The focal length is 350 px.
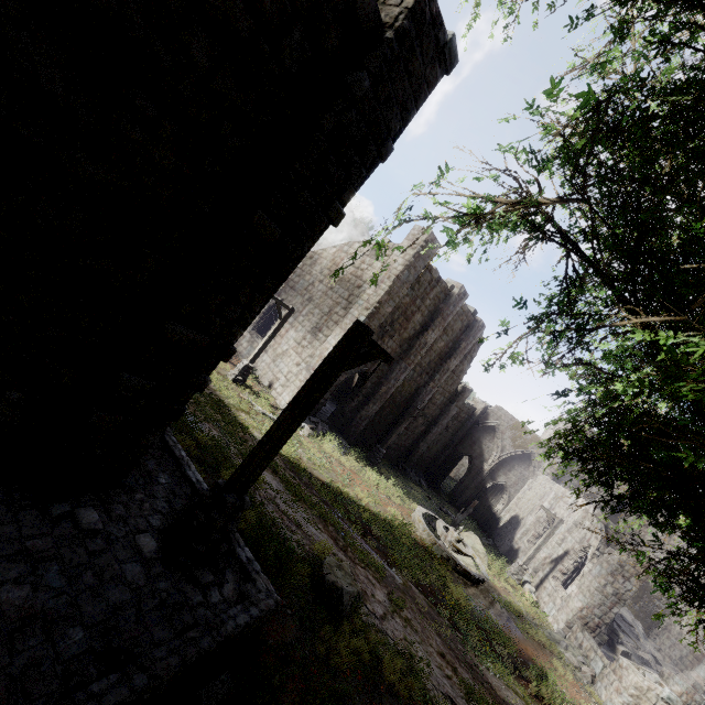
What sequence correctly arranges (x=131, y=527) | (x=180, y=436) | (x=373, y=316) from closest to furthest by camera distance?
(x=131, y=527), (x=180, y=436), (x=373, y=316)

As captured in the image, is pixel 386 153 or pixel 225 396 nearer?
pixel 386 153

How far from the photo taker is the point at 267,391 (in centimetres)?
2033

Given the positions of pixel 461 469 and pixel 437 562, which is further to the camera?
pixel 461 469

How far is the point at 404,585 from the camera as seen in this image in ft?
36.5

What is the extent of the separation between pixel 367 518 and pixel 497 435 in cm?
2299

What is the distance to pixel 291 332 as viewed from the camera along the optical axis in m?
22.1

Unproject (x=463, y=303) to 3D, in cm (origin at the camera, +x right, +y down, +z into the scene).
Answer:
(716, -317, 2281)

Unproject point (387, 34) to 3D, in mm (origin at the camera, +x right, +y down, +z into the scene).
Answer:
(473, -4332, 4805)

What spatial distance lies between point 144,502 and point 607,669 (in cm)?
1934

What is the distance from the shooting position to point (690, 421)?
63.8 inches

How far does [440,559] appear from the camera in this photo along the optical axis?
14.9 meters

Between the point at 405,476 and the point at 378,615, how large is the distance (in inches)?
767

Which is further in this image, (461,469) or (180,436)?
(461,469)

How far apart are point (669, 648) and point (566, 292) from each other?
4073 cm

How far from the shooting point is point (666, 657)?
27.4m

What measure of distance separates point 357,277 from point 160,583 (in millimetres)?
17639

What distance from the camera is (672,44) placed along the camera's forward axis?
2072 millimetres

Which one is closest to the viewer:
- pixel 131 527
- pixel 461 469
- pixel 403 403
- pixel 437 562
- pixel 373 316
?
pixel 131 527

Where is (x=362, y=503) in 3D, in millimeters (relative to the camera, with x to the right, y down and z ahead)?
(440, 6361, 14805)

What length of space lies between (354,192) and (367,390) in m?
17.2

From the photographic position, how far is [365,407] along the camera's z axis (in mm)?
22344

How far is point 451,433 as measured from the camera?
32.2 m
